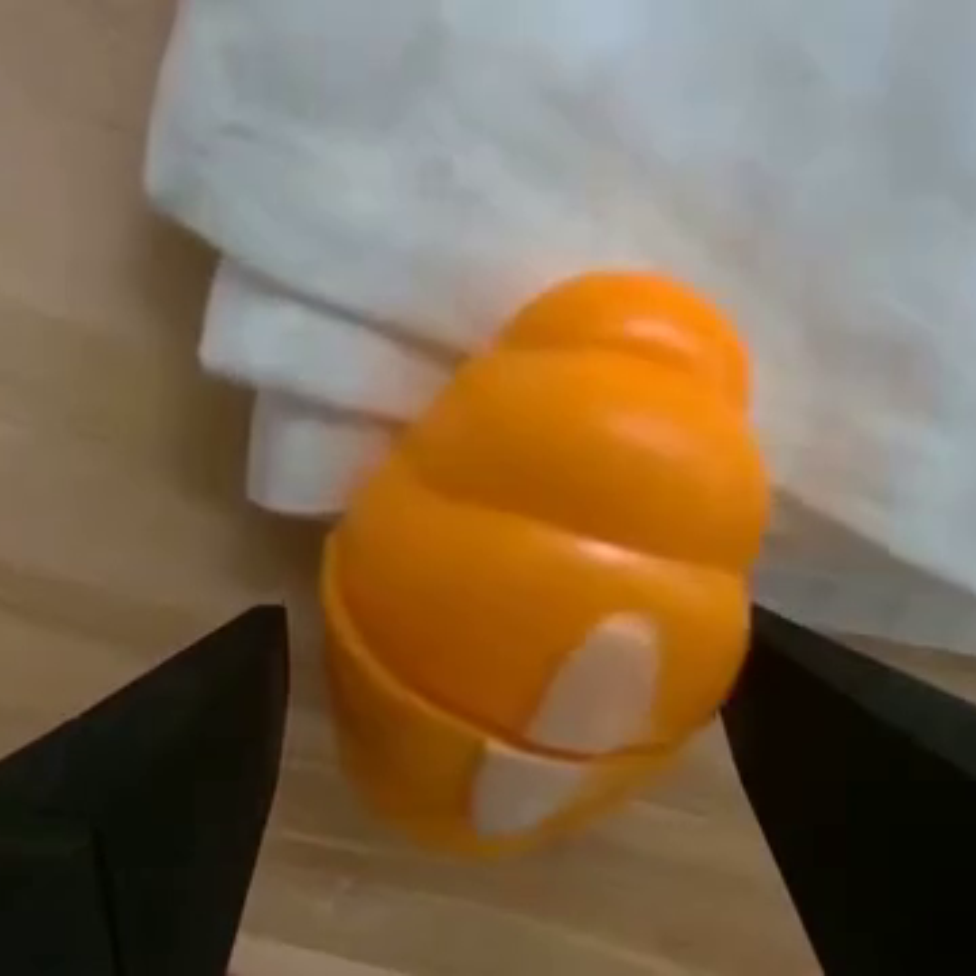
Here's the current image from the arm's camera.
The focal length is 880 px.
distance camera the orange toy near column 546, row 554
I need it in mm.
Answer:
77 millimeters.
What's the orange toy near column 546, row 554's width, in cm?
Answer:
roughly 4.1 centimeters
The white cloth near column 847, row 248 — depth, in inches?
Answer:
Looks like 3.7 inches.
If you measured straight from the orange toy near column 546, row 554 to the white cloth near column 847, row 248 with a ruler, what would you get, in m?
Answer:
They're about 0.049 meters apart.
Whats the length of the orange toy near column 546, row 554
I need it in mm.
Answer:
Around 61 millimeters, longest side.
